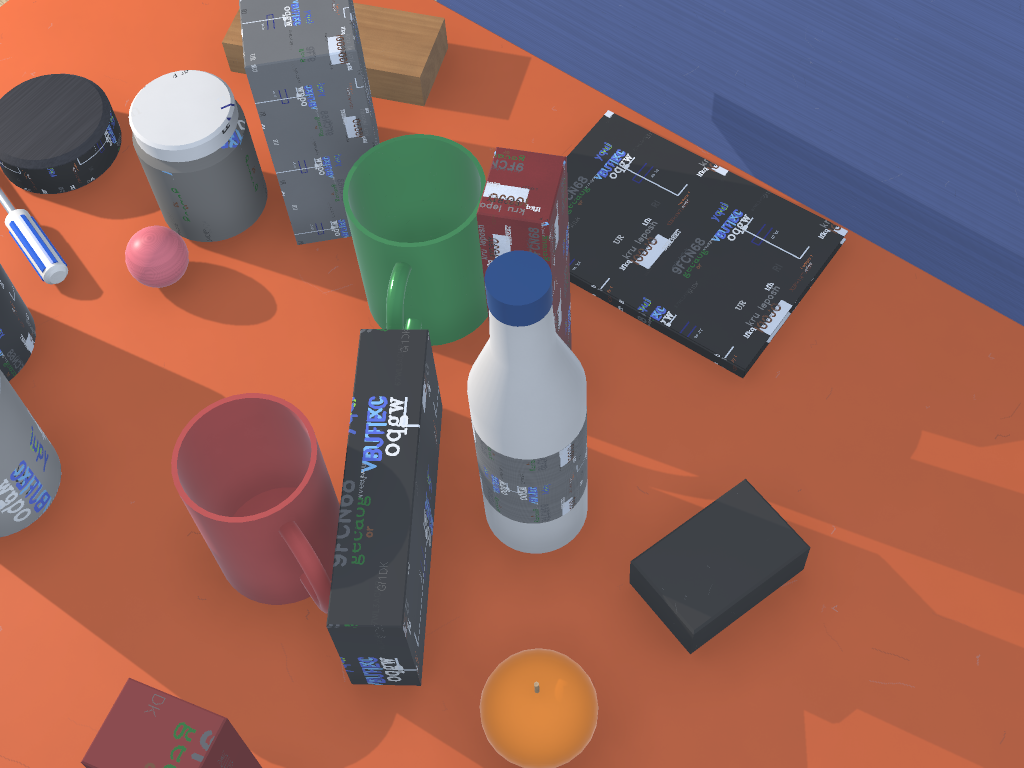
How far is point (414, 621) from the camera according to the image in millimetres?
742

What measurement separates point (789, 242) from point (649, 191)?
0.098 m

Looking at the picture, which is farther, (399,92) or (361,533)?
(399,92)

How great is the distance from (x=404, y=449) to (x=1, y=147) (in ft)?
1.295

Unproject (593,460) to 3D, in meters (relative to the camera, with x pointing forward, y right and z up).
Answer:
(0.840, 0.048, -0.045)

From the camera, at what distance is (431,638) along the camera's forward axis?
0.788 meters

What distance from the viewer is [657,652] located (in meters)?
0.777

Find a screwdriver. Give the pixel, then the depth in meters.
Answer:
[34,243], 0.923 meters

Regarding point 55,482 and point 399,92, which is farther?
point 399,92

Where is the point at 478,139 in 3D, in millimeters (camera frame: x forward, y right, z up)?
(973, -23, 168)

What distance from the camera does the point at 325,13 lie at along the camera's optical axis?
809 millimetres

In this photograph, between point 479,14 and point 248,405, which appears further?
point 479,14

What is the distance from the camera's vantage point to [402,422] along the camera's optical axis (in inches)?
29.87

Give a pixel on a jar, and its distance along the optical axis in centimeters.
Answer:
[198,155], 86.5 centimeters

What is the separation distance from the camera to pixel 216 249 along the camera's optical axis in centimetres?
93.5

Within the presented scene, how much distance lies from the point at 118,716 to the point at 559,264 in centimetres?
32.8

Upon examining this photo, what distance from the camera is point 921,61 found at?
1153mm

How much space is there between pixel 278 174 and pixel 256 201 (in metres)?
0.063

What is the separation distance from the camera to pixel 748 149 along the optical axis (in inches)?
54.49
